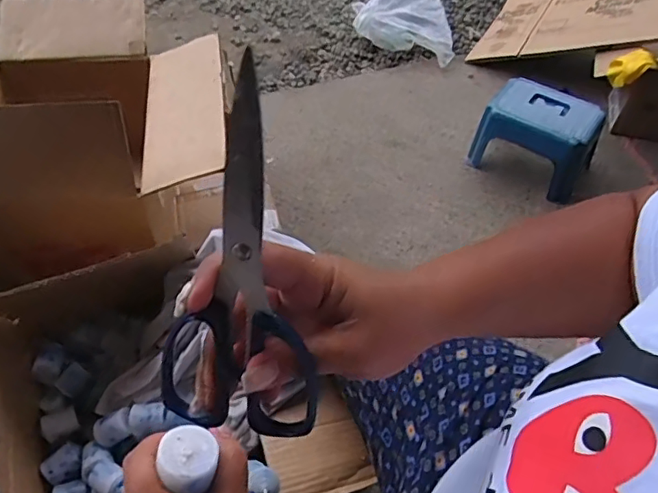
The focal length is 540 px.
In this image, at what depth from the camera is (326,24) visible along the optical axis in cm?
192.4

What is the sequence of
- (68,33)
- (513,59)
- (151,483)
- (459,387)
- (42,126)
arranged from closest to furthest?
(151,483) < (459,387) < (42,126) < (68,33) < (513,59)

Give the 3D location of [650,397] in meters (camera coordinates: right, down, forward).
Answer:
(0.129, 0.061, 0.217)

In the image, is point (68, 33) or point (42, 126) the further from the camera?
point (68, 33)

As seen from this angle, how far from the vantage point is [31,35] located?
3.219ft

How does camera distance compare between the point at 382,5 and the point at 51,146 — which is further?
the point at 382,5

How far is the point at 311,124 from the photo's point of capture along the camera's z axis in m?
1.611

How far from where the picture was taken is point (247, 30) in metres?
1.922

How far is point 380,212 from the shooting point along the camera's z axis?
1.394 m

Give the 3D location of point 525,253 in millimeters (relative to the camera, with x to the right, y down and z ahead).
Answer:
(123, 4, 338)

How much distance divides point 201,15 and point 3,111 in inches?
57.18

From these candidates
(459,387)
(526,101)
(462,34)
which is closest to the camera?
(459,387)

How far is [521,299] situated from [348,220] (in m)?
1.061

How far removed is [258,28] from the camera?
1920 millimetres

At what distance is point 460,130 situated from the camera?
1.616 m

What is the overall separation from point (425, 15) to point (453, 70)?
0.790 feet

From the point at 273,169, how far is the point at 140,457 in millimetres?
1219

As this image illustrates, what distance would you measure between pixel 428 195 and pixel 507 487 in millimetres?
1209

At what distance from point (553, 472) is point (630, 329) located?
0.073m

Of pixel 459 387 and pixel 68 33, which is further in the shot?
pixel 68 33

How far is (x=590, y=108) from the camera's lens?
135.5cm

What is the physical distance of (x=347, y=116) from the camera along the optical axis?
165.4 cm

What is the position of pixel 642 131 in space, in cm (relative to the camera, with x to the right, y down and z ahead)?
(89.0, -32.8, 153.6)
